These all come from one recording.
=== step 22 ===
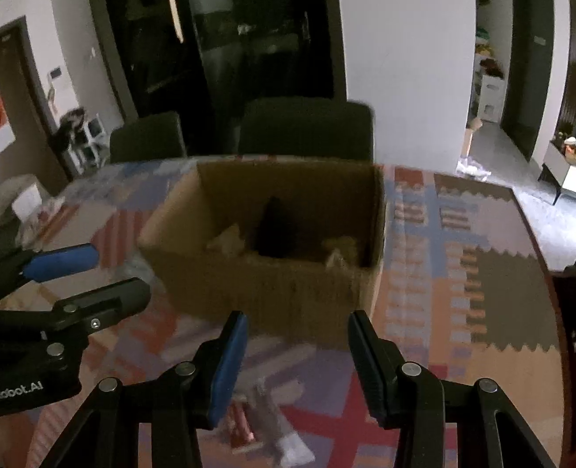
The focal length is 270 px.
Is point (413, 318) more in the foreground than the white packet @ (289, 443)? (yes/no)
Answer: no
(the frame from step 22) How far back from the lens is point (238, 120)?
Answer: 1554 mm
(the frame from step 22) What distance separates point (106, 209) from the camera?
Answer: 614 mm
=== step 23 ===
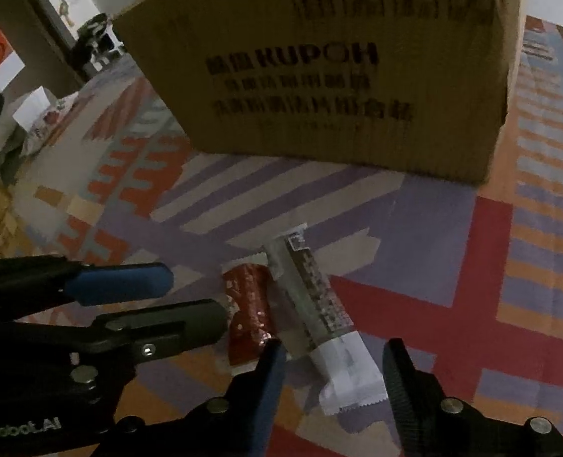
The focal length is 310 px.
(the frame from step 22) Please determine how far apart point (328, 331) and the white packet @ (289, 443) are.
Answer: 124 mm
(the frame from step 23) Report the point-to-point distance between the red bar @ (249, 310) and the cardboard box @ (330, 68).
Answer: 129 mm
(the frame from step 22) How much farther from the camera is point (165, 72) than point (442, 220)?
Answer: 1047 mm
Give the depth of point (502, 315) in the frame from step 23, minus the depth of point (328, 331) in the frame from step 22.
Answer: -136 mm
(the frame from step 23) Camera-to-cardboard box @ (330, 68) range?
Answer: 139 mm
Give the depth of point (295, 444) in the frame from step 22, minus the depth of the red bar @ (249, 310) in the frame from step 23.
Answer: 52 mm
